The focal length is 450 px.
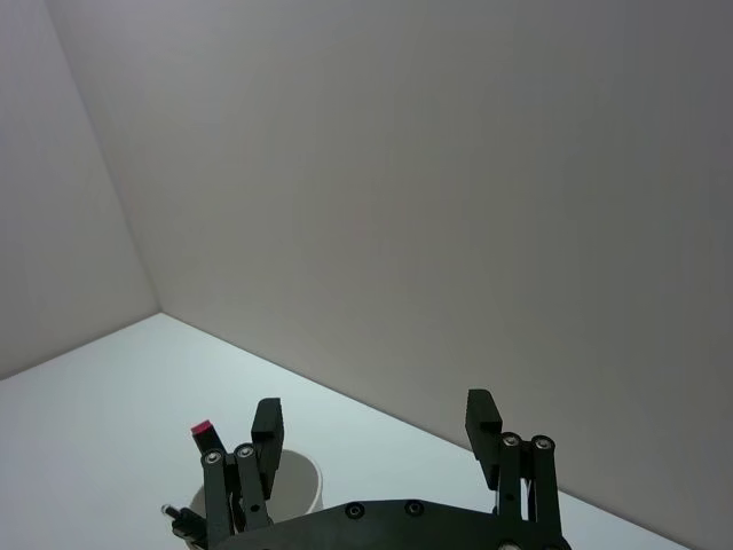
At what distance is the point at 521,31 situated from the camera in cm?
26.3

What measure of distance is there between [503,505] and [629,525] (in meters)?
0.294

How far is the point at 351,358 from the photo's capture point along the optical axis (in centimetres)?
52.1

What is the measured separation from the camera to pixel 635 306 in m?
0.281

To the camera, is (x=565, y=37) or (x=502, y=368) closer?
(x=565, y=37)

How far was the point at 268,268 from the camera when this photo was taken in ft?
1.865

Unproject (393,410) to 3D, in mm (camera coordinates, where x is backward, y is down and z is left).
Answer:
(-503, 151, -32)

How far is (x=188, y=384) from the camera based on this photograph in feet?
2.088

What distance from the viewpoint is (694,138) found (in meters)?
0.227

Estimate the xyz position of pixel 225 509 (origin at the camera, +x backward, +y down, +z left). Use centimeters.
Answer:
(-12.4, 6.5, 3.9)

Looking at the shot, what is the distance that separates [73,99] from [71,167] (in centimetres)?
11.6

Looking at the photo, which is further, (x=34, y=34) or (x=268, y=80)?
(x=34, y=34)

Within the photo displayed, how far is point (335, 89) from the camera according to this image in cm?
37.9

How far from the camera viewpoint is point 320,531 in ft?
0.354

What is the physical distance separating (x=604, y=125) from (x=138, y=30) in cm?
56.1

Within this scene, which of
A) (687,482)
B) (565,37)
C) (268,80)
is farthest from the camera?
(268,80)

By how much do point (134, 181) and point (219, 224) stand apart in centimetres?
25.8

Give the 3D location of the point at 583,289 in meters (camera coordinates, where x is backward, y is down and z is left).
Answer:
(-0.300, 0.009, -0.146)

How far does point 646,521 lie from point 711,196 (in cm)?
25.3

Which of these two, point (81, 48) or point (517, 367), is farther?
point (81, 48)

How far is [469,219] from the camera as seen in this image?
0.340 metres

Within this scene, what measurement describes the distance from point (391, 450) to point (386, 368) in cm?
8.3

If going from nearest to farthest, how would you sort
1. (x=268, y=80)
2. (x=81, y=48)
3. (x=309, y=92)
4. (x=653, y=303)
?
(x=653, y=303) → (x=309, y=92) → (x=268, y=80) → (x=81, y=48)
